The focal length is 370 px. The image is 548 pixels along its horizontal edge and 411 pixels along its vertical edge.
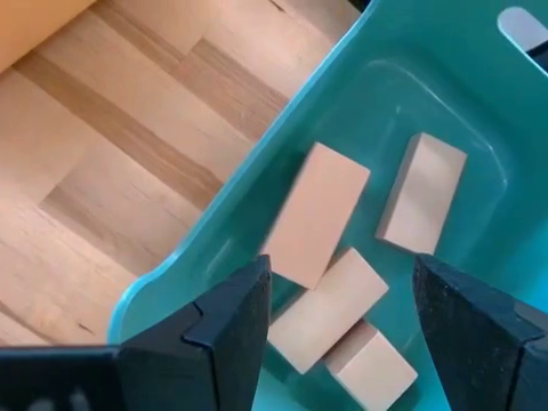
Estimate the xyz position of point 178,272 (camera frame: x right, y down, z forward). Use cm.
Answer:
(-3.5, 2.5, 14.2)

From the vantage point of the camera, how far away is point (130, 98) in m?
0.19

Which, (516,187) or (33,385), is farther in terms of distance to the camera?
(516,187)

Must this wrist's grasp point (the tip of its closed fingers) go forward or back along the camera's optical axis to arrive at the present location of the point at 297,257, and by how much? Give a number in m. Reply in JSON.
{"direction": "forward", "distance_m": 0.056}

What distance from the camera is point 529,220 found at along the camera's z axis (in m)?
0.18

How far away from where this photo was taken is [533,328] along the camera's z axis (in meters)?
0.06

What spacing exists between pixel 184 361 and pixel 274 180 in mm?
142

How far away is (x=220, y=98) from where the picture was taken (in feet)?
0.64

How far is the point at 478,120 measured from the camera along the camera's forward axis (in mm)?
200

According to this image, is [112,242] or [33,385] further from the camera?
[112,242]

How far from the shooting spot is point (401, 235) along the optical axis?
183 mm

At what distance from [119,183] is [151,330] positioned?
13.5 cm

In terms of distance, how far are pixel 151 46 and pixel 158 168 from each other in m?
0.06

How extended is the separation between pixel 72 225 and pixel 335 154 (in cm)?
12.8

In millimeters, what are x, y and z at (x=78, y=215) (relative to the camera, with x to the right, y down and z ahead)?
(-92, 5, 184)

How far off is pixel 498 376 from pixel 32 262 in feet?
0.63

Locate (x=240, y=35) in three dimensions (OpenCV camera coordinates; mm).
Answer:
(-17, -89, 196)

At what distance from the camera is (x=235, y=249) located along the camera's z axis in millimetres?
188

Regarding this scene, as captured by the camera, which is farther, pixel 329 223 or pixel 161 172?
pixel 161 172

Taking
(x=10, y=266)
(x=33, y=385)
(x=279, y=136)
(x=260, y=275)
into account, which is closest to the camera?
(x=33, y=385)

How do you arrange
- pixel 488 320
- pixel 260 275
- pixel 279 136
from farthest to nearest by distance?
pixel 279 136
pixel 260 275
pixel 488 320

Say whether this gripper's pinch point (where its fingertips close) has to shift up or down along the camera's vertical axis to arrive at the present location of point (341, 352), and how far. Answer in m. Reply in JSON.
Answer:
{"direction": "down", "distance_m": 0.052}

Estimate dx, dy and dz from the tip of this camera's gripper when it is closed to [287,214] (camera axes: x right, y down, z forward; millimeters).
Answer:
(-15, -15, 56)

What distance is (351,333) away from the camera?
0.18 meters

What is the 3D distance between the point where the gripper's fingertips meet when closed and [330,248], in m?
0.06

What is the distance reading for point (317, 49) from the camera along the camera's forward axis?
0.656 ft

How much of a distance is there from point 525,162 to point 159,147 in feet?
0.64
